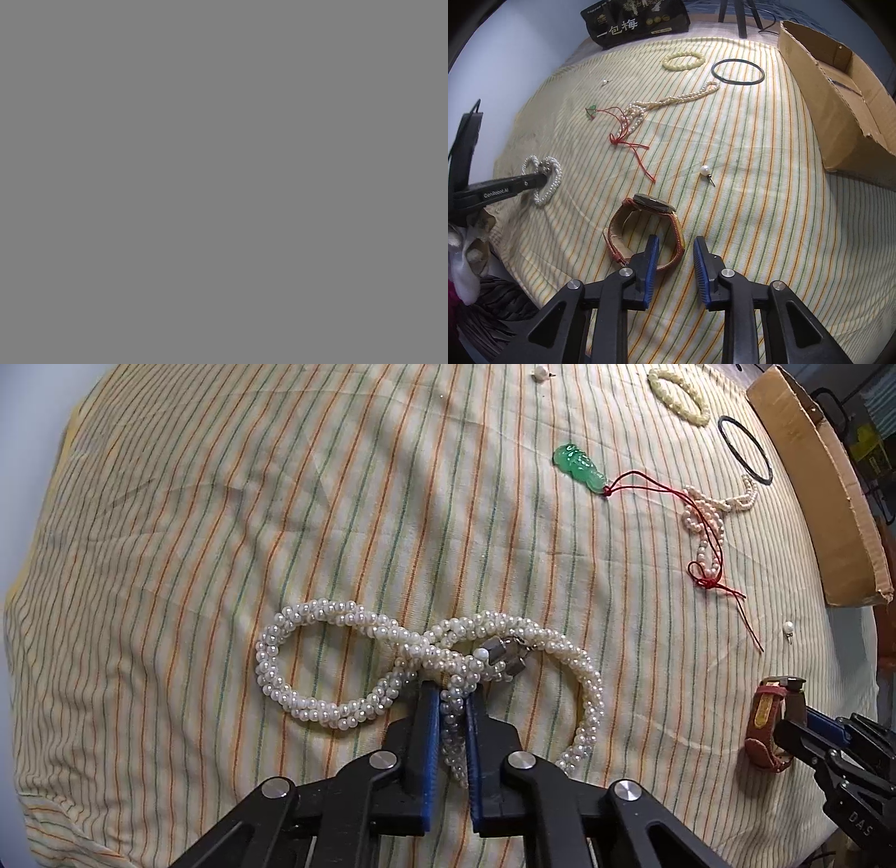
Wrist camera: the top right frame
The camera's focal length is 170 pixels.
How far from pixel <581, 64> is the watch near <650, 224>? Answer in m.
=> 0.426 meters
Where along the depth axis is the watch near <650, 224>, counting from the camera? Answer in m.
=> 0.135 meters
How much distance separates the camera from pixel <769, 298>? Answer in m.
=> 0.060 meters
